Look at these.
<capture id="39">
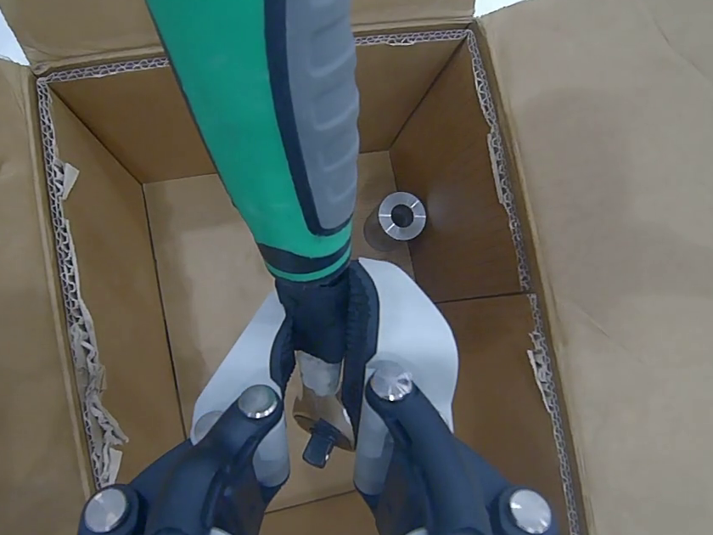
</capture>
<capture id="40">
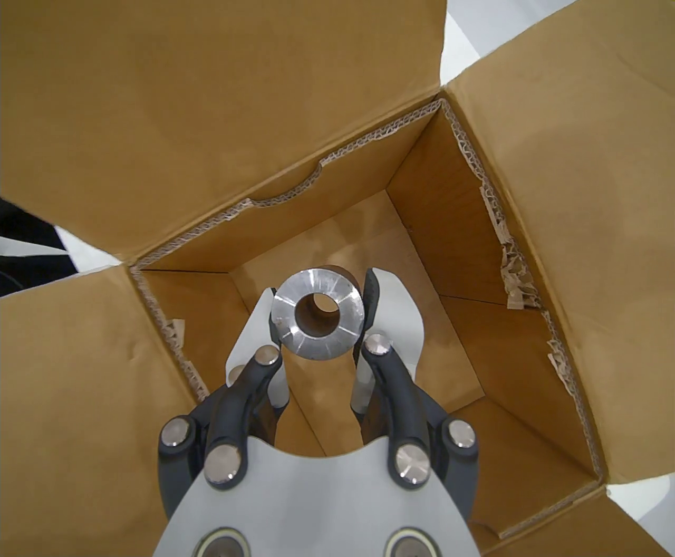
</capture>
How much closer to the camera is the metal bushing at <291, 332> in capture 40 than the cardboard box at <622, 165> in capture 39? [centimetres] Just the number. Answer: 9.7
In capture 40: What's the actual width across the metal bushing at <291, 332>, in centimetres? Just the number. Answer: 3.6
